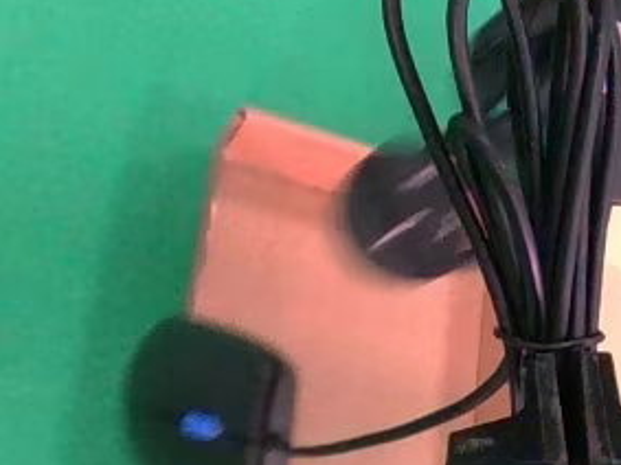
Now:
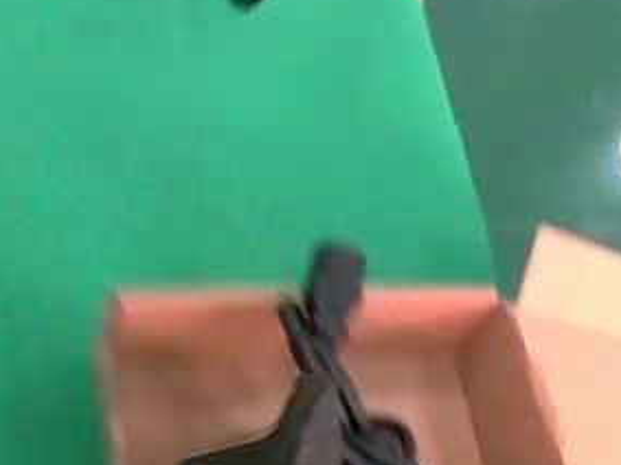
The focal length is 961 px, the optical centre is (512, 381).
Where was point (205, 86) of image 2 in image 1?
out of view
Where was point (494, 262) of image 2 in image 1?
hidden
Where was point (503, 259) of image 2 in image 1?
hidden
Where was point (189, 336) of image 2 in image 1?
[287, 159]
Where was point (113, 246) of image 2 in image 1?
[252, 70]
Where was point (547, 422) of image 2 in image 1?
hidden
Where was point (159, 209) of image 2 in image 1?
[297, 51]
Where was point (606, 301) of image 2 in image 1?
out of view
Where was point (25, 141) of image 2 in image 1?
out of view
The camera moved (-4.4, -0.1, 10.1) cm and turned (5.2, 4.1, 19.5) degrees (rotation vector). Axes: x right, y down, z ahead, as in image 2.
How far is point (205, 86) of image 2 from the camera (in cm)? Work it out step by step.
In image 1: out of view, so can't triangulate
Depth: about 48.5 cm
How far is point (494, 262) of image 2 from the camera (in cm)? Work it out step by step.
In image 1: hidden, so can't triangulate
Depth: about 52.5 cm
